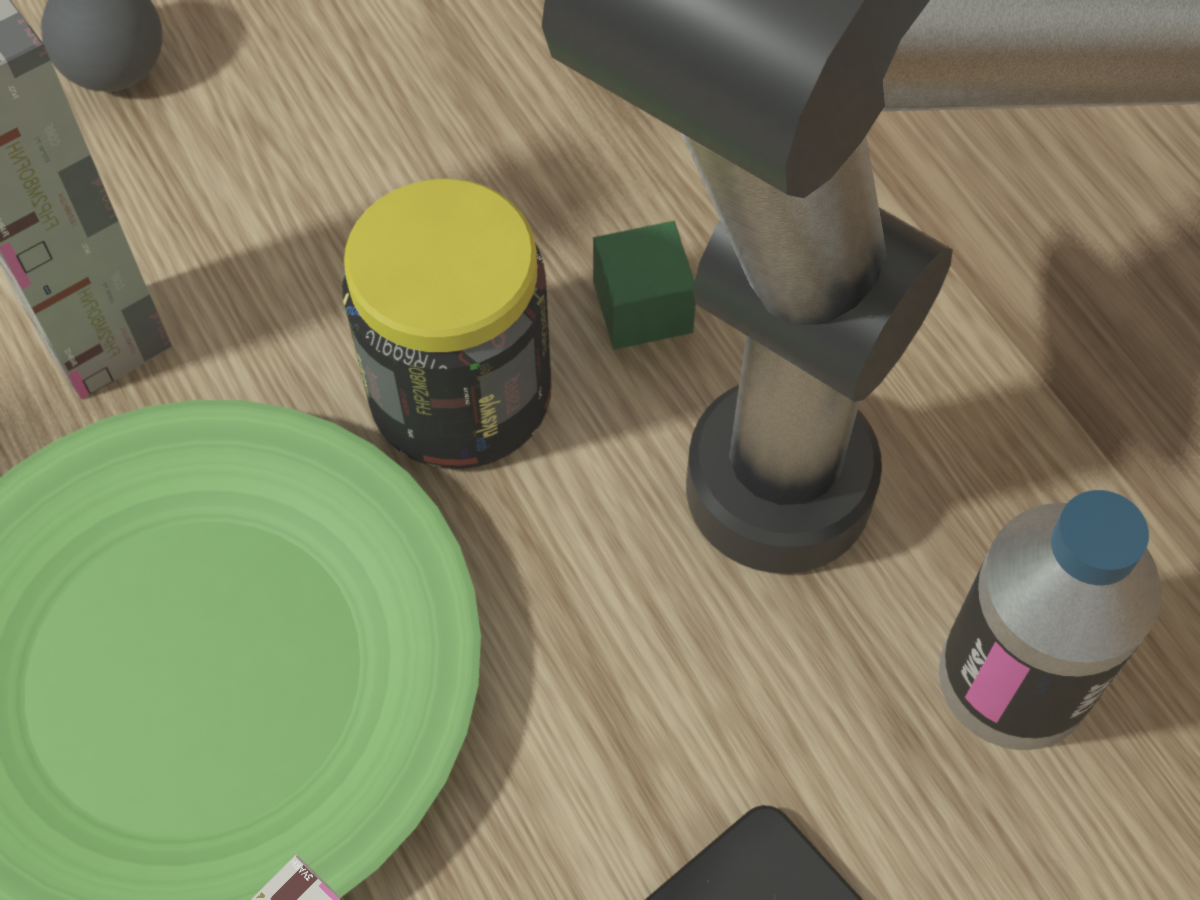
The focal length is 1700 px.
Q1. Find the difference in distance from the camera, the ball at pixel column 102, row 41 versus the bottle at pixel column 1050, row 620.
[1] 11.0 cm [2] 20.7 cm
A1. [2] 20.7 cm

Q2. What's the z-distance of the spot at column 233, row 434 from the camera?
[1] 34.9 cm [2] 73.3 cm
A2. [2] 73.3 cm

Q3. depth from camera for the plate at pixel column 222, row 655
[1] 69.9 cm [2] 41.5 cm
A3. [1] 69.9 cm

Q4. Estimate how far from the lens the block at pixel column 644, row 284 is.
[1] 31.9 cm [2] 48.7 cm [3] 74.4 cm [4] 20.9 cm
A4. [3] 74.4 cm

